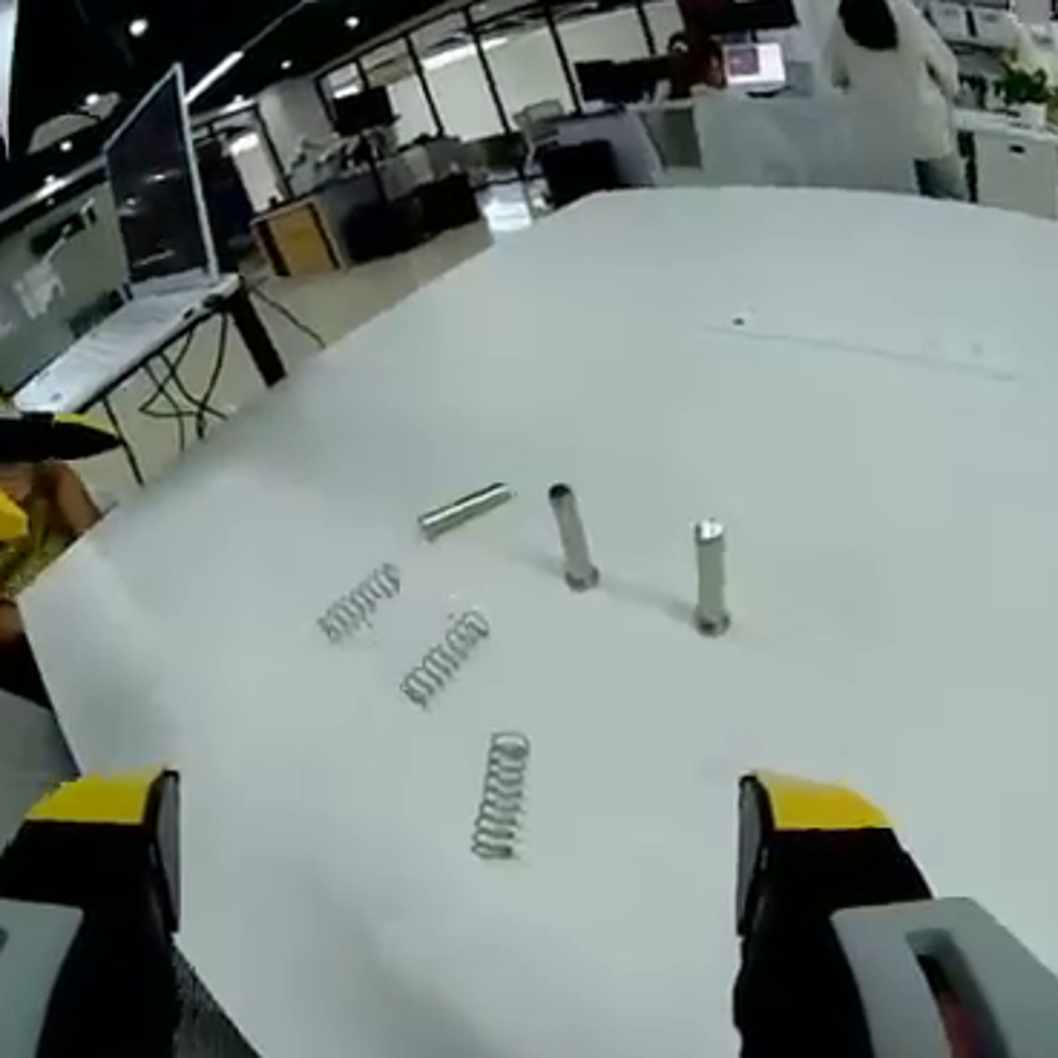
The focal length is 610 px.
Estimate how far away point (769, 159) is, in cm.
91.4
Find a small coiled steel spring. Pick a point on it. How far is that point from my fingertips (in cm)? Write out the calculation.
Where the fingertips would meet: at (466, 797), depth ≈ 12.5 cm
Small coiled steel spring: at (444, 656), depth ≈ 29.8 cm
Forward = object depth - fingertip depth = 29.8 - 12.5 = 17.3 cm
Right of the fingertips ≈ -0.6 cm
Down from the fingertips ≈ 0.7 cm
Straight-line distance = √(forward² + right² + down²) = √(17.3² + (-0.6)² + 0.7²) = 17.3 cm
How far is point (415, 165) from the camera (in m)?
4.587
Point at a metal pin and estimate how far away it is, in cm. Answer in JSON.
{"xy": [579, 570], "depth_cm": 30.0}
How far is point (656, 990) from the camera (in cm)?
14.8
